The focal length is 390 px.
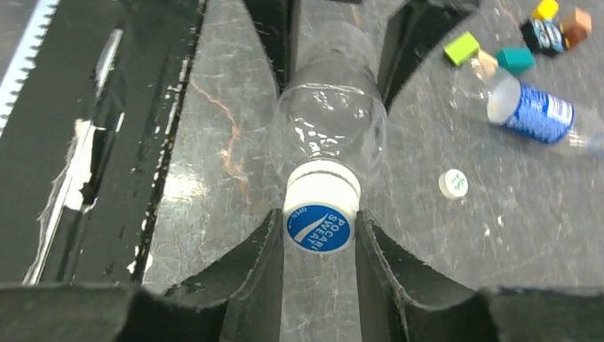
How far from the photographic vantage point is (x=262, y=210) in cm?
34.1

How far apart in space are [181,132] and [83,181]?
0.08m

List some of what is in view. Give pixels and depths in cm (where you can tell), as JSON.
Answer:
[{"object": "clear unlabelled bottle", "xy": [332, 117]}, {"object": "blue label band", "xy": [536, 116]}, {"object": "loose white cap", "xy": [454, 184], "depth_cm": 39.9}]

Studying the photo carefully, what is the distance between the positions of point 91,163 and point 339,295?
232 millimetres

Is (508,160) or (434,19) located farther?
(508,160)

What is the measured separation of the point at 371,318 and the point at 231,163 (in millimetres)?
277

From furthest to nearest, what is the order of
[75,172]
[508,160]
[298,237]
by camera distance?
[508,160] > [75,172] > [298,237]

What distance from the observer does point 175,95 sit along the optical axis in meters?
0.35

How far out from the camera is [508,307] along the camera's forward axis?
3.2cm

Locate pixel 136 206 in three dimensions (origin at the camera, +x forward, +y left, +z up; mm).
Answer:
(313, 131, -28)

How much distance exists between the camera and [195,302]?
6.8 cm

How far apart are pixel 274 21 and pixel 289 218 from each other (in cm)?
9.4

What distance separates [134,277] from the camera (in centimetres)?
29.7

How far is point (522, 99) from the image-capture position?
407 mm

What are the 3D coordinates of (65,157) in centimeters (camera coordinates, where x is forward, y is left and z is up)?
(30.6, 18.2, 1.0)

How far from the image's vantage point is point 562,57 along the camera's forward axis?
54.6cm

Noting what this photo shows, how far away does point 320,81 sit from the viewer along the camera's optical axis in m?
0.19

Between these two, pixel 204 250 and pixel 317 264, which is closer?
pixel 204 250
